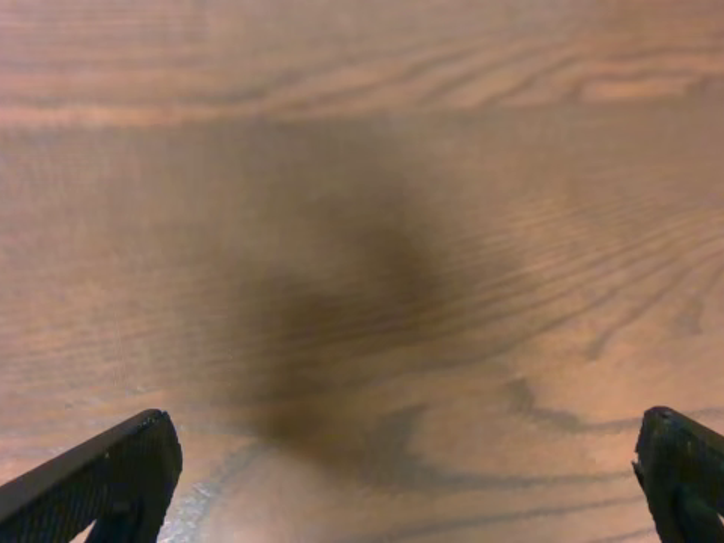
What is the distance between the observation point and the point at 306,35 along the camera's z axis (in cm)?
32.9

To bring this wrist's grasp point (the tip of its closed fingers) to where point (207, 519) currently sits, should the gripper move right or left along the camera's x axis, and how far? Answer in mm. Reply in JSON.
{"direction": "left", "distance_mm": 72}

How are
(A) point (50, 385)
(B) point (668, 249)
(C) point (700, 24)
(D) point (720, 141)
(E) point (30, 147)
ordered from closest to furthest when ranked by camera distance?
1. (A) point (50, 385)
2. (E) point (30, 147)
3. (B) point (668, 249)
4. (D) point (720, 141)
5. (C) point (700, 24)

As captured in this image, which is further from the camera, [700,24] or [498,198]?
[700,24]

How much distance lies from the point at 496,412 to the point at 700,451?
18.0cm

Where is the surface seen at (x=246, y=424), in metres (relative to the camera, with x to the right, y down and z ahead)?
(-0.053, 0.070, 0.230)

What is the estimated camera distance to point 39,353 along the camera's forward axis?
23.0 cm

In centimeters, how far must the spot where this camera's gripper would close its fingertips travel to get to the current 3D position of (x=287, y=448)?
14.7

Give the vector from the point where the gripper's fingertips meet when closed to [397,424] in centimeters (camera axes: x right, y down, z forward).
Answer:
(1.1, 4.0, 14.3)

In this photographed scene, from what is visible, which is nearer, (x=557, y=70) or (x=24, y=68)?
(x=24, y=68)

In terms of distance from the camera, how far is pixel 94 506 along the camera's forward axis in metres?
0.078

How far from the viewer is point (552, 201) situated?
0.303m

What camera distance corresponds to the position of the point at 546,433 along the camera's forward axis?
24.5 cm

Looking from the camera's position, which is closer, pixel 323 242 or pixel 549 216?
pixel 323 242

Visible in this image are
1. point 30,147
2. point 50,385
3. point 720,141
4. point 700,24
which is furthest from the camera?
point 700,24

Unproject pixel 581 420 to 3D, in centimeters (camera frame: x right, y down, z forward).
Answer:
(11.6, 7.9, 25.0)

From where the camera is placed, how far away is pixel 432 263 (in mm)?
275

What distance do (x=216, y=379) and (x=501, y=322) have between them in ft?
0.492

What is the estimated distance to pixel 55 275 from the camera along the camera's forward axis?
0.245 meters

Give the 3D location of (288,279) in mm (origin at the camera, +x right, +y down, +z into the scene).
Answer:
(-38, 4, 260)

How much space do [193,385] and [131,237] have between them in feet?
0.275

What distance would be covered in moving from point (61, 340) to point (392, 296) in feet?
0.519

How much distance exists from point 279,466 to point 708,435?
186mm

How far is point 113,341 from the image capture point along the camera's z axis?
236 millimetres

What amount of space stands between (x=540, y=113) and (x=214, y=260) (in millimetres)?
237

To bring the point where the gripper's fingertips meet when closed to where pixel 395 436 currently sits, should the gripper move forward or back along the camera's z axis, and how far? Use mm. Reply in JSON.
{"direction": "forward", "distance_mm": 141}

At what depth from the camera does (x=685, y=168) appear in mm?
332
